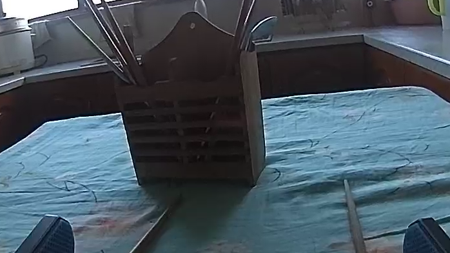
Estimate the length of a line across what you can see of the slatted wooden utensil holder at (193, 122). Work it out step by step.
Real span ≈ 18.8 cm
Opposite edges: (182, 16), (195, 179)
Span in pixels = √((195 − 182)² + (179 − 16)²) = 164 px
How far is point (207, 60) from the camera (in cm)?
44.5
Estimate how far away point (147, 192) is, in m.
0.423
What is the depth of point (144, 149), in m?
0.436
